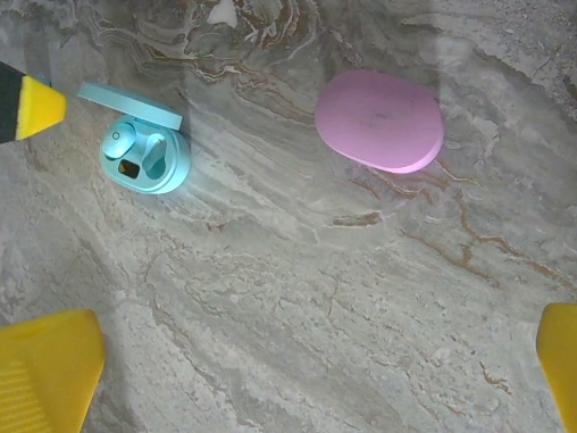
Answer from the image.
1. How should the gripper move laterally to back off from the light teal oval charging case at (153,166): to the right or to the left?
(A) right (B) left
(A) right
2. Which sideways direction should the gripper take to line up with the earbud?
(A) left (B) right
(A) left
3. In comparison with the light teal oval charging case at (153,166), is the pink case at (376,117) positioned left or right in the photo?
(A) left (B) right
(B) right
